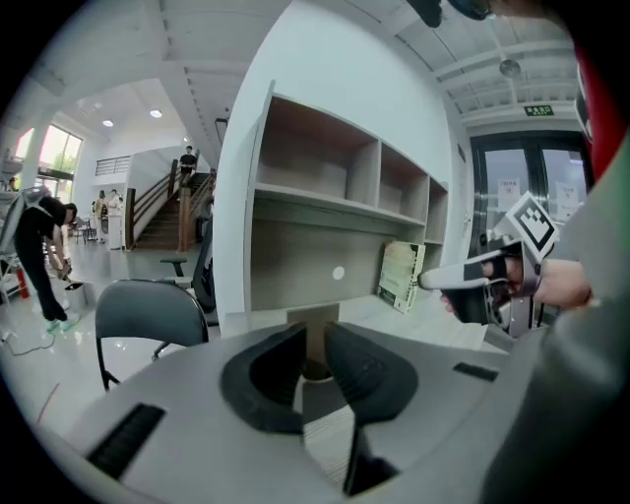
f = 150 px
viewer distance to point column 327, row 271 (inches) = 19.7
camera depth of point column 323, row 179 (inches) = 16.9
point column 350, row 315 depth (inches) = 17.7
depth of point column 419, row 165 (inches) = 17.2
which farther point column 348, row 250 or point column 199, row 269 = point column 199, row 269
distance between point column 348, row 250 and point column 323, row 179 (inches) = 10.1
